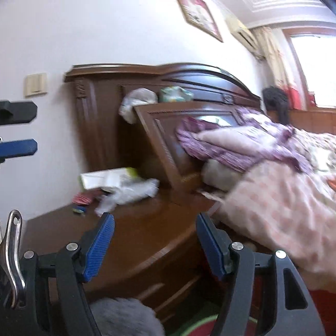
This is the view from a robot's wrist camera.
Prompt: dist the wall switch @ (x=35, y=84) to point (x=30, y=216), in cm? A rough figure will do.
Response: 46 centimeters

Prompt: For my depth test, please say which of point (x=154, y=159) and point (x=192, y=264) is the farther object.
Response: Point (x=154, y=159)

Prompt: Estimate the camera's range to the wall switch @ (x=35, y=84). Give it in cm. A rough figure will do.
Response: 34 centimeters

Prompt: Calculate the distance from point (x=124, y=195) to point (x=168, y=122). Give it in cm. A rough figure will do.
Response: 31 centimeters

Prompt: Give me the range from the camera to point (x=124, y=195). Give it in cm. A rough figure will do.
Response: 41 centimeters

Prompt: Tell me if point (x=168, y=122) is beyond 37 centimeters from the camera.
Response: Yes

